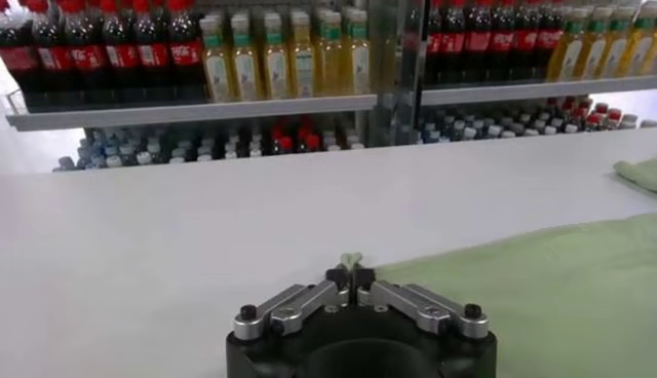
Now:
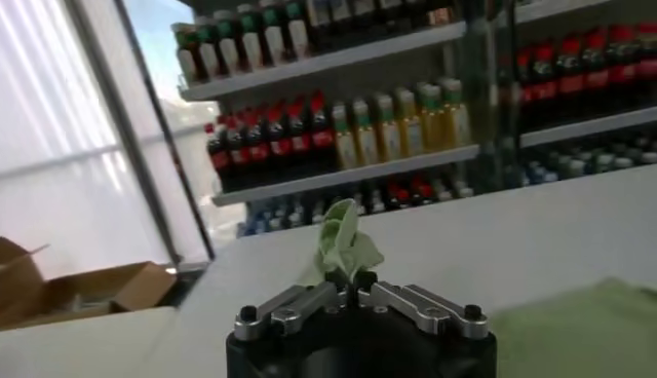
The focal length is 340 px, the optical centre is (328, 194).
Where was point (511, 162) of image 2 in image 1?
[409, 121]
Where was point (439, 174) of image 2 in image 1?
[332, 125]
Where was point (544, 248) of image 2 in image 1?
[436, 242]
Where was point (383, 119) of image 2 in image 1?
[268, 43]
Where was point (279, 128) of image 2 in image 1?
[120, 29]
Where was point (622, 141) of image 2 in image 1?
[510, 115]
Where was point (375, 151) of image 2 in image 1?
[254, 83]
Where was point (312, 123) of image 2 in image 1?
[170, 31]
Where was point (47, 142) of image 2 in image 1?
out of view
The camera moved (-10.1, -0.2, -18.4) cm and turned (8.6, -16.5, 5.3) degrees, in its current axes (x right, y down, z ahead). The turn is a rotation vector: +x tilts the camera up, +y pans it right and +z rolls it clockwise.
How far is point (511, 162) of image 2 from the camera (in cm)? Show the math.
In image 1: (409, 121)
Lens distortion: small
Corrected for the turn = (409, 121) rotated by (-8.6, 16.5, -5.3) degrees = (514, 155)
Parallax in y = 155 - 162 = -7 px, too small to triangulate
Estimated depth ≈ 96.6 cm
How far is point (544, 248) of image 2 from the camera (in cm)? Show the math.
In image 1: (436, 242)
Lens distortion: small
Corrected for the turn = (436, 242) rotated by (-8.6, 16.5, -5.3) degrees = (573, 290)
Parallax in y = 290 - 248 = 42 px
Pixels from centre = 290 - 194 = 96 px
Depth = (focal length · move down - pixels from centre · move ahead) / parallax = (340 · (-0.2) - 96 · (-18.4)) / 42 = (-68 - (-1766.4)) / 42 = 1698.4 / 42 = 40.4 cm
